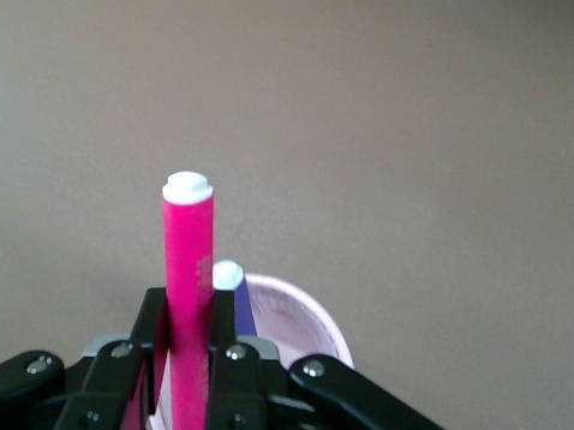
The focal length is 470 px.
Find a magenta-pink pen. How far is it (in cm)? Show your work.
Pixel: (187, 193)
Edge pixels: (168, 304), (210, 304)
Size in the image = 210 - 168 = 42 px
Real size ≈ 1.2 cm
Distance from the camera = focal length · real size / size in the image = 470 · 1.2 / 42 = 13.4 cm
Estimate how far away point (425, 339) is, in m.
0.282
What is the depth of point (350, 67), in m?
0.369
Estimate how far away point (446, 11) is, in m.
0.379
